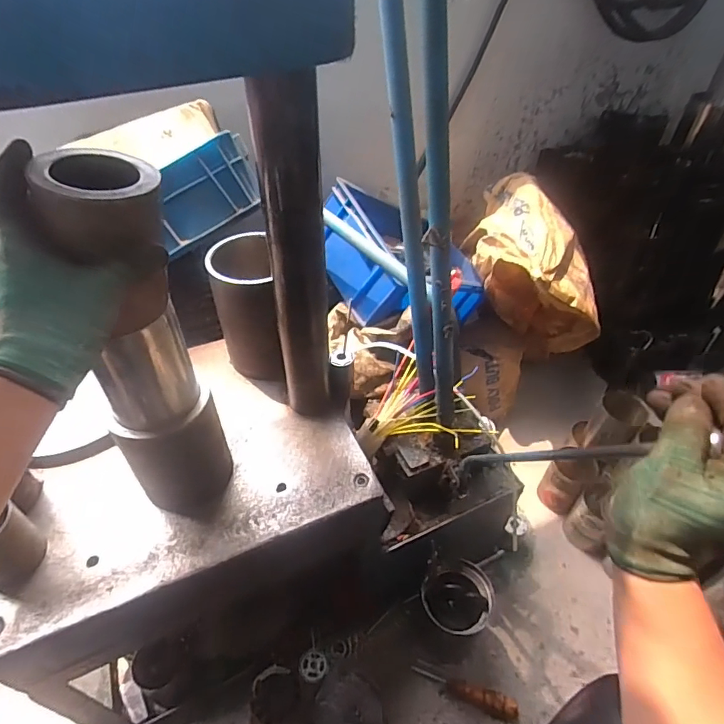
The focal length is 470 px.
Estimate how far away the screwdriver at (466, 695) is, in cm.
81.5
